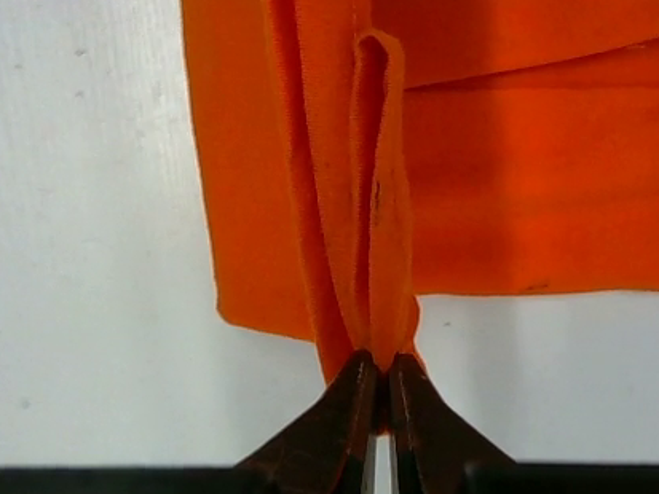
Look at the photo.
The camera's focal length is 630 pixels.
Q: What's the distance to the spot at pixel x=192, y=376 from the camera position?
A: The spot at pixel x=192, y=376 is at a depth of 28.6 centimetres.
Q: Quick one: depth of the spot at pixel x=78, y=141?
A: The spot at pixel x=78, y=141 is at a depth of 27.4 centimetres.
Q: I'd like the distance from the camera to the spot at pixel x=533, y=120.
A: The distance between the lens and the spot at pixel x=533, y=120 is 25.0 centimetres.
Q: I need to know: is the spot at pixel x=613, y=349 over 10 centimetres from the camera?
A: yes
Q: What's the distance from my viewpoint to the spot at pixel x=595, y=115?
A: The camera's distance to the spot at pixel x=595, y=115 comes out to 24.7 centimetres.
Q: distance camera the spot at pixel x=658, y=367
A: Measured from the camera, the spot at pixel x=658, y=367 is 27.0 centimetres away.
